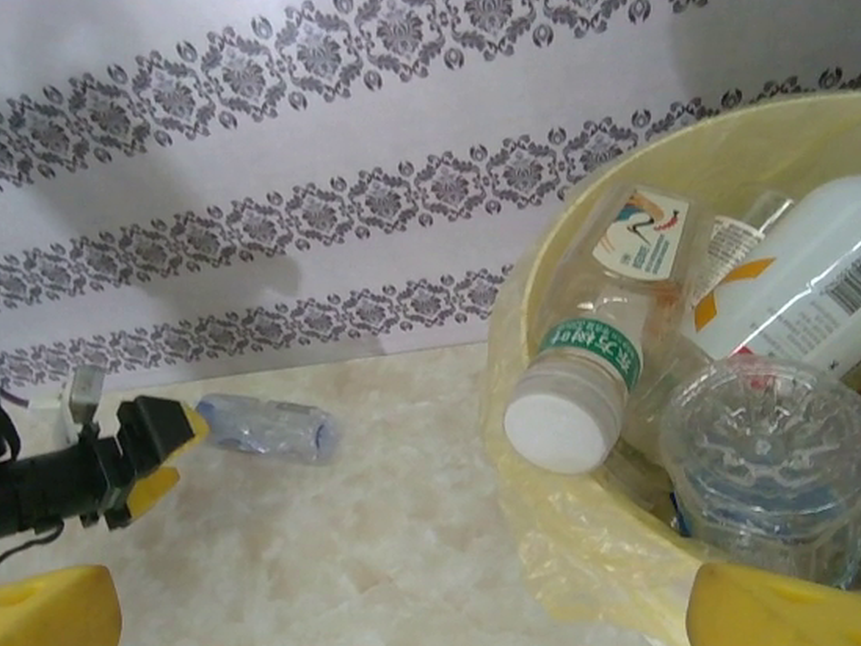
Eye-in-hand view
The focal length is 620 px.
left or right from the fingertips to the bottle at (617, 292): right
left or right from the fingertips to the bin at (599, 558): right
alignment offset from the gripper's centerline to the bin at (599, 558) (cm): right by 7.1; down by 8.7
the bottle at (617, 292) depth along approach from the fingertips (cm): 16.3
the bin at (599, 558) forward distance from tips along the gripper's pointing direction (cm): 9.9
